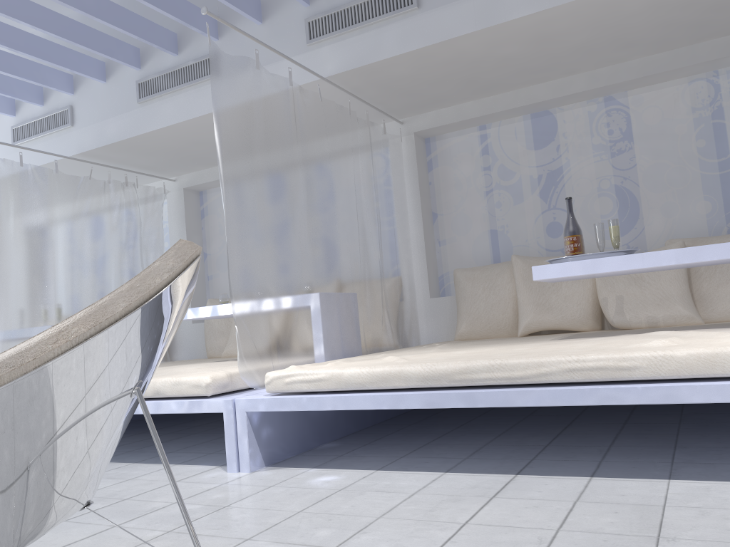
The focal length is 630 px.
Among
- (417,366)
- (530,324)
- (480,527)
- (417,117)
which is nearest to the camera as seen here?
(480,527)

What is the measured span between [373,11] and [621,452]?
8.45 ft

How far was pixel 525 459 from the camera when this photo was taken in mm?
2365

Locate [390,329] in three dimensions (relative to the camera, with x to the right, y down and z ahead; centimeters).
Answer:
(16, 35, 392)

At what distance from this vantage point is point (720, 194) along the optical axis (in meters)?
3.74

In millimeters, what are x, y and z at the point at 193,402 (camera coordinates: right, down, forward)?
(-733, 550, 2703)

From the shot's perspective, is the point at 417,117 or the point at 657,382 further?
the point at 417,117

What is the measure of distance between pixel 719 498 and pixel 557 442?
918mm

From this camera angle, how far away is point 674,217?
3.86m

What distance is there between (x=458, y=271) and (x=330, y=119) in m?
1.36

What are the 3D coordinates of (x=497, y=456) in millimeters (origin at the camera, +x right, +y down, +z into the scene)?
(516, 712, 2451)

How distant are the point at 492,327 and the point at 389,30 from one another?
188cm

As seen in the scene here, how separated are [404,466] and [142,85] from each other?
3249mm

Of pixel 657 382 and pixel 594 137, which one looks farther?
pixel 594 137

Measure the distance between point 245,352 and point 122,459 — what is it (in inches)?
41.0

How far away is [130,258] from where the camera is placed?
5.00m

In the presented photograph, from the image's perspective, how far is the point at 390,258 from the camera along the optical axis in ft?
13.5

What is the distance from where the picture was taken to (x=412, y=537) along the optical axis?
5.32 ft

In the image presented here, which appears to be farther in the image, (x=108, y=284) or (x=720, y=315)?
(x=108, y=284)

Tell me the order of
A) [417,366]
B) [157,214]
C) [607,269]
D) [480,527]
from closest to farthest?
[480,527] → [417,366] → [607,269] → [157,214]

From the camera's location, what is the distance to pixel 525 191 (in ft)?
14.1

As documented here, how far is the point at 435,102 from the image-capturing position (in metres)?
4.26

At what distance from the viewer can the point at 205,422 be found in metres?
4.28
